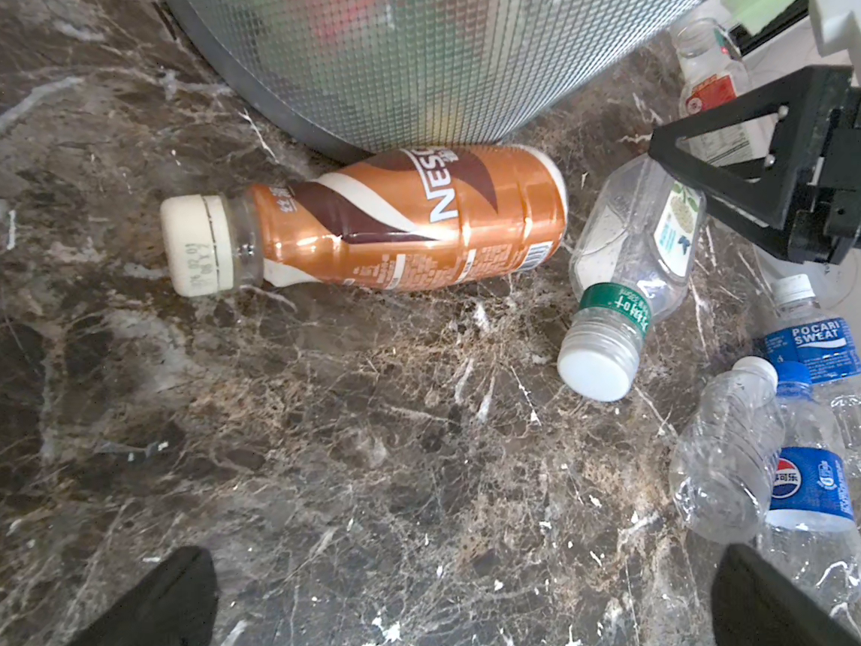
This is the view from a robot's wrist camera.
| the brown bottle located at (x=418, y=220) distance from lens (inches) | 7.6 |
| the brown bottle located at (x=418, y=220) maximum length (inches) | 6.3 |
